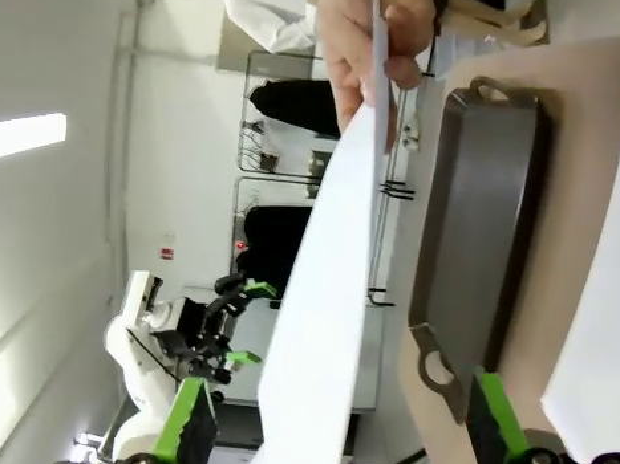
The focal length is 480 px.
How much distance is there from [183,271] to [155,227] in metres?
0.511

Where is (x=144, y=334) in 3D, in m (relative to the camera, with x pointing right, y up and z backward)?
(-0.225, -0.137, -0.612)

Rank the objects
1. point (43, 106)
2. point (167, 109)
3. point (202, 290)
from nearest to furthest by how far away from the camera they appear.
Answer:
point (43, 106) < point (167, 109) < point (202, 290)

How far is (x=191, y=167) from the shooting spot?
14.276 ft

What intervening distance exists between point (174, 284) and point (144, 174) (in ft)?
3.701

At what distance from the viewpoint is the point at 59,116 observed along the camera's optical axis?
298.7 centimetres

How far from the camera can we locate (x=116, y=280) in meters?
4.523

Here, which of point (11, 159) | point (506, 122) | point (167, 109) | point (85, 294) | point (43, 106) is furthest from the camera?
point (167, 109)

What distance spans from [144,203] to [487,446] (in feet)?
15.258

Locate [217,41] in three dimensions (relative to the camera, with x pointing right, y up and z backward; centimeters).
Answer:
(-85.8, 172.8, -407.8)

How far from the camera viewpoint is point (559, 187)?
413 millimetres

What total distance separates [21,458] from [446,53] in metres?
4.237

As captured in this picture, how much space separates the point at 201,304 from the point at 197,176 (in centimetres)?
389.4

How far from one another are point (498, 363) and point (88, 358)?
407.3 centimetres

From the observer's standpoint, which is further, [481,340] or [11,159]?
[11,159]

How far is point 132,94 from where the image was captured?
4.192 meters

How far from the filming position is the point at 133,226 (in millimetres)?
4504

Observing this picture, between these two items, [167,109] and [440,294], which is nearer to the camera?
[440,294]

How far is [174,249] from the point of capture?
14.964 ft

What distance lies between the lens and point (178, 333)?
0.606 metres

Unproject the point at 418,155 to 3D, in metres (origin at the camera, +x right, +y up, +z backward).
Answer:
(0.943, 0.667, -4.065)

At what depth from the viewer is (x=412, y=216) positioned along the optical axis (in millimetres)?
4167

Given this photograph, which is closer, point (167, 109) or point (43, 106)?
point (43, 106)
